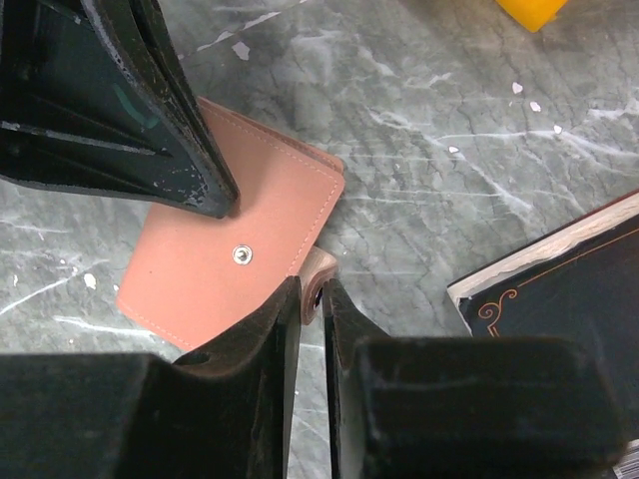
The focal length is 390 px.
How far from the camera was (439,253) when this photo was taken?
177mm

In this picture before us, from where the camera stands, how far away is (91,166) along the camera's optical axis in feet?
0.461

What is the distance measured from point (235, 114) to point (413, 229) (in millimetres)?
94

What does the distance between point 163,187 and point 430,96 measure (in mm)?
117

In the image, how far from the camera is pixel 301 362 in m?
0.195

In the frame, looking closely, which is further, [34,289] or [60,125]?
[34,289]

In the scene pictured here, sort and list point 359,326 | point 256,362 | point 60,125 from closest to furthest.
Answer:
point 256,362
point 359,326
point 60,125

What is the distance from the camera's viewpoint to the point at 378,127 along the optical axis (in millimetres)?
174

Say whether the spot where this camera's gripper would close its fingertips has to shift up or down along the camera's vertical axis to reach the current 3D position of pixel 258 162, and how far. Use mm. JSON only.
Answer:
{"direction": "up", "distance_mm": 49}

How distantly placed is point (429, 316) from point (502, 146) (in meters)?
0.082

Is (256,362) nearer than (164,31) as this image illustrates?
Yes

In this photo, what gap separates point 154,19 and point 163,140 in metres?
0.037

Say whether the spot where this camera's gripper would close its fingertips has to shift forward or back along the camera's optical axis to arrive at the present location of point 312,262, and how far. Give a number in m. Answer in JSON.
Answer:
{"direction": "forward", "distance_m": 0.028}

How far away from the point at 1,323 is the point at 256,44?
0.686 ft

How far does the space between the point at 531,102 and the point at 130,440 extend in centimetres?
18.2

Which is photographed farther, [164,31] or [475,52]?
[475,52]

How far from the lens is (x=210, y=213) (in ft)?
0.540

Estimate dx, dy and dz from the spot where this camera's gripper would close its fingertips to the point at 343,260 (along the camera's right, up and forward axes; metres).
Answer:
(0.011, 0.005, 0.035)

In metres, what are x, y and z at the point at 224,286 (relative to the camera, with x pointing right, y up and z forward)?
(-0.046, -0.023, 0.177)

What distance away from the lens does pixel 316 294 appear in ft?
0.594

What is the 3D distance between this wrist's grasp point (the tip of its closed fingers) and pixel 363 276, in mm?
40

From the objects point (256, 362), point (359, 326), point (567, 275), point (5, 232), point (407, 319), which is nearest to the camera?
point (256, 362)

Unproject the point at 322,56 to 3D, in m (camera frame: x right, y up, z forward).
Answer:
(-0.002, 0.080, 0.174)

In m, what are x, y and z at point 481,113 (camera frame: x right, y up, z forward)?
(0.066, 0.053, 0.167)

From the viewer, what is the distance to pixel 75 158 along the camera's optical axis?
0.137 meters

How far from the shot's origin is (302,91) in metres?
0.177

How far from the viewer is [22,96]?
0.383 feet
